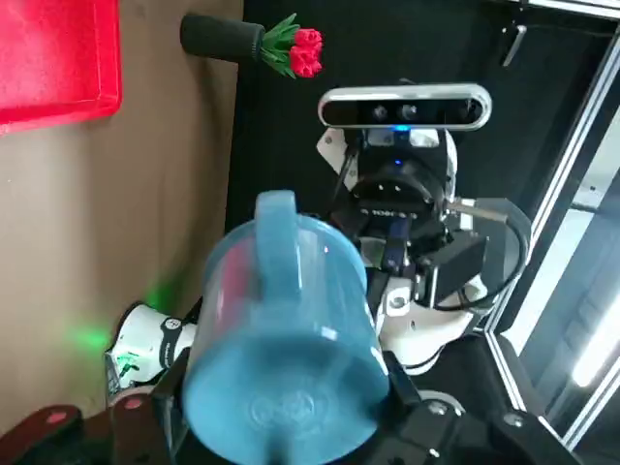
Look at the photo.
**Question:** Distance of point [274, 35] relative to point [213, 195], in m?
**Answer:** 0.627 meters

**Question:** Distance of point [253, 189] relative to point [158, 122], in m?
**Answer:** 0.598 meters

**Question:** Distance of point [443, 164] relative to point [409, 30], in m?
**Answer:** 1.083 meters

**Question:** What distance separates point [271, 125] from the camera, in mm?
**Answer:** 1340 millimeters

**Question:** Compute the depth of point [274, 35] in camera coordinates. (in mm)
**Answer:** 884 millimeters

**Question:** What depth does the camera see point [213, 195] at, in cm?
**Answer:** 135.0 centimeters

